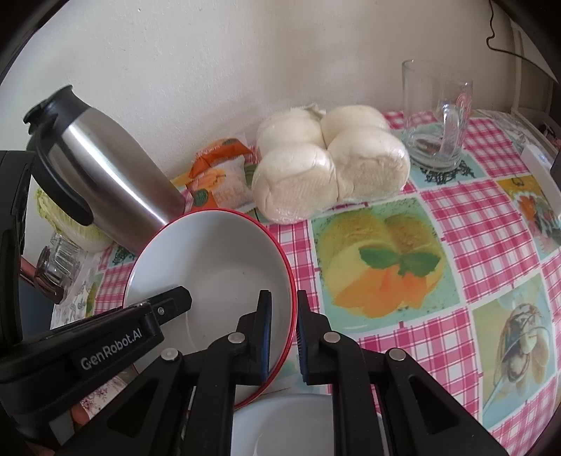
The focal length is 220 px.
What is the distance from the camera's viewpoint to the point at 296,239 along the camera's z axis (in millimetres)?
200

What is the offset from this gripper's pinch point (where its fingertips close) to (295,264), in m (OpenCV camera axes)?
(0.013, -0.016, 0.058)

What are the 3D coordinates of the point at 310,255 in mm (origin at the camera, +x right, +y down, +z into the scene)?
(27, 12, 186)

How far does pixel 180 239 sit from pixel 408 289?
17.2cm

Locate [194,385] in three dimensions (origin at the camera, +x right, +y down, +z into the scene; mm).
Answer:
(-33, 56, 64)

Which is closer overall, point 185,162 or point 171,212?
point 171,212

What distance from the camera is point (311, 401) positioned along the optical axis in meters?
0.09

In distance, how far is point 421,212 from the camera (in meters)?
0.17

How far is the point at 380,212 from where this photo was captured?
0.611ft

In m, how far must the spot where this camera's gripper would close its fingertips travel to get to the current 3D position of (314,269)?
0.06

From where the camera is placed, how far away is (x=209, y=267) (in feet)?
0.51

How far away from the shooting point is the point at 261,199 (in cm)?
18.2

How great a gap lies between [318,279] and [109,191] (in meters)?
0.25

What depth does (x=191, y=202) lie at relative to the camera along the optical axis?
0.30 metres

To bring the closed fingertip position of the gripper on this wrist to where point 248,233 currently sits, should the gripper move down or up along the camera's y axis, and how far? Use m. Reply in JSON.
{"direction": "up", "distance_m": 0.041}

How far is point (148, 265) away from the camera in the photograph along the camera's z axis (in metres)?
0.13

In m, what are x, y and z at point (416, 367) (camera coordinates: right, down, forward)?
(0.050, 0.046, 0.056)

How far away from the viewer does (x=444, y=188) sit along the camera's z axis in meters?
0.18

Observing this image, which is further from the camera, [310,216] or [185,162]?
[185,162]

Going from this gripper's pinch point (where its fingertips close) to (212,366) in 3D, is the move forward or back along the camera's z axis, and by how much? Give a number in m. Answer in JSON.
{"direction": "back", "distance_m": 0.068}

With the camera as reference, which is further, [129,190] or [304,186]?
[129,190]

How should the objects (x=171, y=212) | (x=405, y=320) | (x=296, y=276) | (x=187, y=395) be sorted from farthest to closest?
(x=171, y=212) → (x=296, y=276) → (x=405, y=320) → (x=187, y=395)

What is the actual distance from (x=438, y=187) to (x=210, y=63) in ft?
1.16

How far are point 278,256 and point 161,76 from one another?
1.160 ft

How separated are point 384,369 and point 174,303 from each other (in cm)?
12.4

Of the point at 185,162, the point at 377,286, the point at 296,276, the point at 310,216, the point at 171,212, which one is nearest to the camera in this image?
the point at 377,286

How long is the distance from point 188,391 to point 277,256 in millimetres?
74
